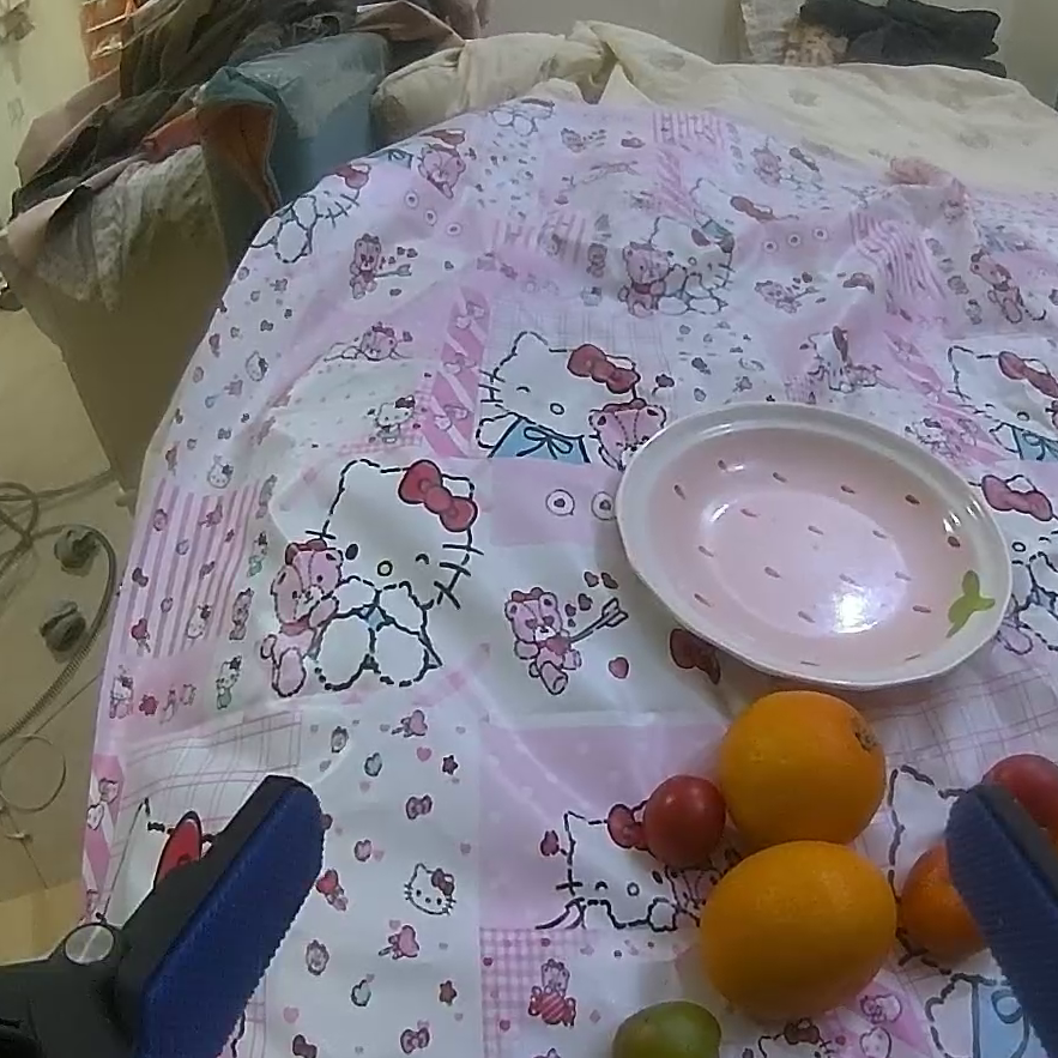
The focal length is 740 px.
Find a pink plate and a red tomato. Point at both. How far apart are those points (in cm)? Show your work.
Pink plate: pixel (804, 538), depth ≈ 37.8 cm
Red tomato: pixel (684, 820), depth ≈ 24.4 cm
Difference across the image ≈ 12.6 cm
Depth difference = 37.8 - 24.4 = 13.4 cm
Distance = √(difference across the image² + depth difference²) = √(12.6² + 13.4²) = 18.4 cm
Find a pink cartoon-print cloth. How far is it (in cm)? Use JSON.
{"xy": [378, 592], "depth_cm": 30.9}
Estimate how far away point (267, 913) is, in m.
0.085
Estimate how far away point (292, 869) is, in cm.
9.4
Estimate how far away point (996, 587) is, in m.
0.327
